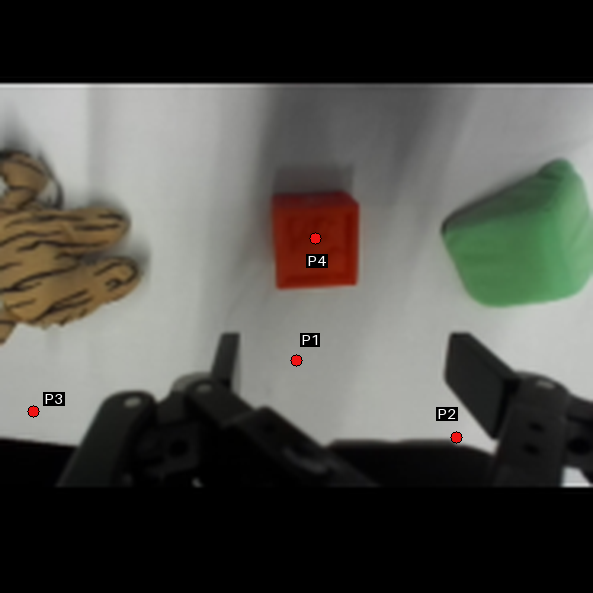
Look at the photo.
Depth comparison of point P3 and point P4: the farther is point P3.
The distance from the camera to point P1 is fourteen inches.
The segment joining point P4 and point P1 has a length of five inches.
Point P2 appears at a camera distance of fifteen inches.
